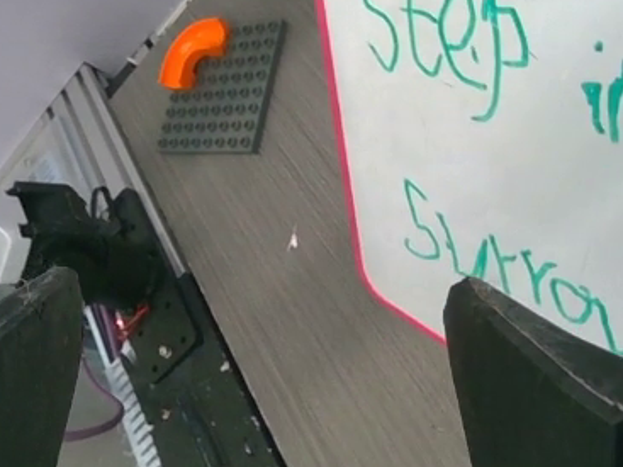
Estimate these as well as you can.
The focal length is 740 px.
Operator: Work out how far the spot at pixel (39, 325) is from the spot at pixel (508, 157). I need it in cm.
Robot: 26.4 cm.
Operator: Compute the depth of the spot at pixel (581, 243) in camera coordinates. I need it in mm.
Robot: 337 mm.
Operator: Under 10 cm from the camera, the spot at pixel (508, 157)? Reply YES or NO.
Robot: NO.
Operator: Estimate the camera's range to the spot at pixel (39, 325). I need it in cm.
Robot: 12.2 cm.
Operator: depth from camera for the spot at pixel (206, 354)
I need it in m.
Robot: 0.623 m.
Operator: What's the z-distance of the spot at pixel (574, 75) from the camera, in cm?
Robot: 29.0 cm.
